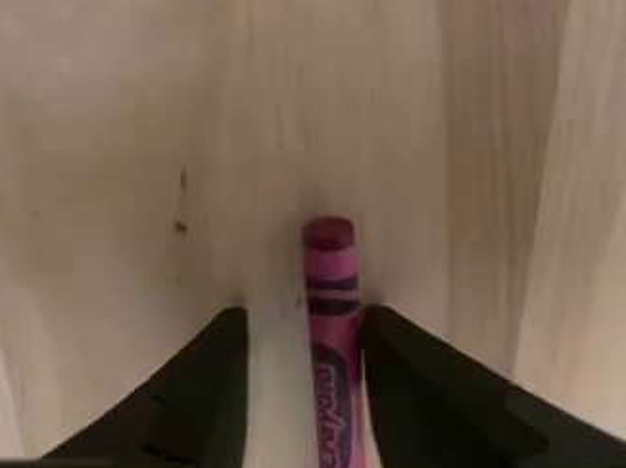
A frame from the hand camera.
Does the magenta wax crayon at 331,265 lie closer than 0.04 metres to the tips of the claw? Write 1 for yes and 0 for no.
1
